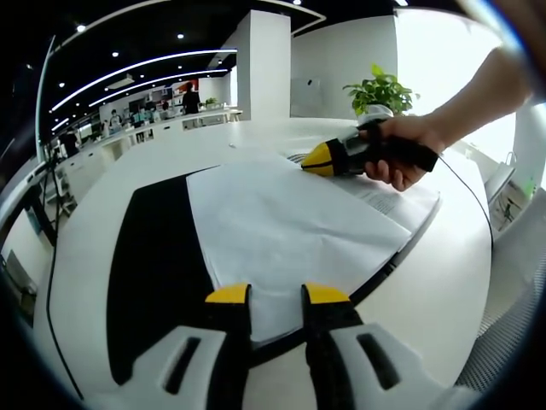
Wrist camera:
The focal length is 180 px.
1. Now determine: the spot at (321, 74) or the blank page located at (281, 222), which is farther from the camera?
The spot at (321, 74)
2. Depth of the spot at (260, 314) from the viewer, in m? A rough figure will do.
About 0.10 meters
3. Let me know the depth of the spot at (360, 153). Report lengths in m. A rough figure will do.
About 0.22 meters
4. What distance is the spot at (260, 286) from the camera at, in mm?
About 123 millimeters
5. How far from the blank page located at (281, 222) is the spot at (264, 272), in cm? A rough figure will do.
About 6 centimeters
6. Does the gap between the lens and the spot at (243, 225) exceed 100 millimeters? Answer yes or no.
Yes
